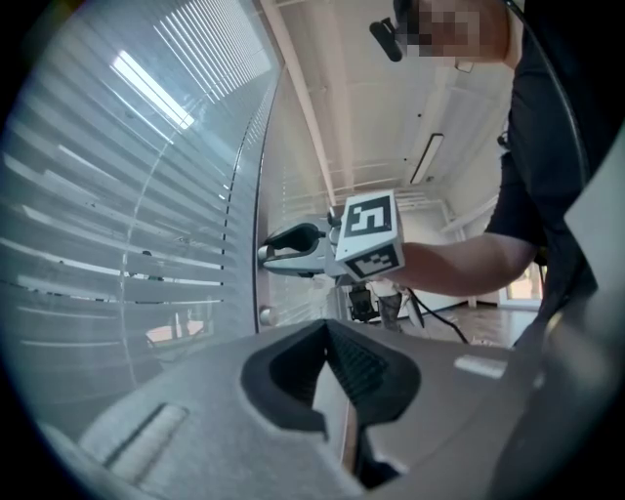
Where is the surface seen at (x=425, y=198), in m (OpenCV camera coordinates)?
(2.583, -1.147, 2.963)

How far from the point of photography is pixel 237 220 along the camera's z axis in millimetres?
227

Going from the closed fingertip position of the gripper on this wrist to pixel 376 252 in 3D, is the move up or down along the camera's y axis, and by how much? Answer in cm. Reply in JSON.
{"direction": "up", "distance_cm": 4.8}

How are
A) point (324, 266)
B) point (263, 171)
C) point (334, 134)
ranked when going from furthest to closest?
point (334, 134) → point (263, 171) → point (324, 266)

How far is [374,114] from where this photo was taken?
5.336ft

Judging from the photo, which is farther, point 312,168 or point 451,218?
point 451,218

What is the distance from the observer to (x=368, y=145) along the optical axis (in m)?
2.17

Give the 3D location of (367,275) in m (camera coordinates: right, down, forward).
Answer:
(0.060, 0.034, 0.168)

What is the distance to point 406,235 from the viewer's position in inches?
122.75

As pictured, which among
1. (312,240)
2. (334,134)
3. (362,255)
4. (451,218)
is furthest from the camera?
(451,218)

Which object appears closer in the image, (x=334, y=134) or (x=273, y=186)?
(x=273, y=186)

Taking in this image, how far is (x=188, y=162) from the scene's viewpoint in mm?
139

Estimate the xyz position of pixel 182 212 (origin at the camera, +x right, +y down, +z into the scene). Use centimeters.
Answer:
(-15.4, -3.9, 13.2)

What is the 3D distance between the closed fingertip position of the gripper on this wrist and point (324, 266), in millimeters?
76

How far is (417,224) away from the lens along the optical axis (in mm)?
3108

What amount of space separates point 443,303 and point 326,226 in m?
3.80

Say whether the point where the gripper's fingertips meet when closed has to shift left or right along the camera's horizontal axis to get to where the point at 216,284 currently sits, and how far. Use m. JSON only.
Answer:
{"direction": "left", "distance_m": 0.139}

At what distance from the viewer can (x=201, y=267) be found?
5.98 inches

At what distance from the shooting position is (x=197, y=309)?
134 mm

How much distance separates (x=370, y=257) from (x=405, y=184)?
150.16 inches

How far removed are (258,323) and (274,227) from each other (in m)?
0.23

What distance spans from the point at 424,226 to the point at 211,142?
3978 mm

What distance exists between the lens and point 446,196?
9.038ft

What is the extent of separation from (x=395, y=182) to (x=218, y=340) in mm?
3763

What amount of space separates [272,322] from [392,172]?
344.9 centimetres

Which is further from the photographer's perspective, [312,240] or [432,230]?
[432,230]

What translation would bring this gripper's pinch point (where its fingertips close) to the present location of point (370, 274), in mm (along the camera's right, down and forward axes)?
(55, -20, 56)
